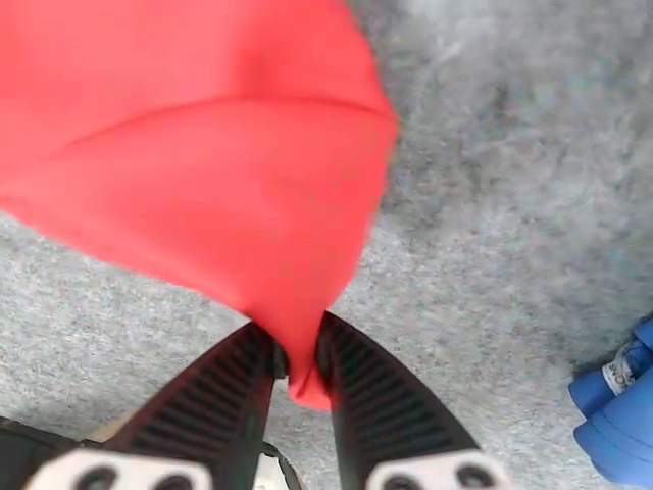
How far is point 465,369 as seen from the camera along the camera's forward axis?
216 mm

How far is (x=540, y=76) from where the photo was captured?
143 mm

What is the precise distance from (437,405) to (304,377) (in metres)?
0.041

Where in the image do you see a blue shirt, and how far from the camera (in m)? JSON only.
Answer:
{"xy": [617, 413], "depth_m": 0.177}

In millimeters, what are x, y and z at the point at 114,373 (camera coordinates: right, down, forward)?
(-105, 67, 237)

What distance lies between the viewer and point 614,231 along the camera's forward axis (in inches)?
6.70

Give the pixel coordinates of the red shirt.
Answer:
(205, 153)

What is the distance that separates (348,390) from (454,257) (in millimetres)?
99

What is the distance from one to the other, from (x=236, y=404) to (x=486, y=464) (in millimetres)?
48

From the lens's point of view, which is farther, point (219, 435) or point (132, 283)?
point (132, 283)

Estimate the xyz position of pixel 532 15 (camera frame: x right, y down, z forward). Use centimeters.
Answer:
(6.1, -6.5, 13.5)

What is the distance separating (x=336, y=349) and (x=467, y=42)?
0.099 meters

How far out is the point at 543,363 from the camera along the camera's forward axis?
0.211 metres

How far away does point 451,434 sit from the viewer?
0.275 feet

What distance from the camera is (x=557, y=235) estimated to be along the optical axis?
0.173 meters

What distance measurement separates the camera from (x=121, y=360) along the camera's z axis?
0.231 meters

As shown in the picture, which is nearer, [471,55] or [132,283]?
[471,55]

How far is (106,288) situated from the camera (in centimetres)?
20.6

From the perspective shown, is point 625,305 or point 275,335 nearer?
point 275,335
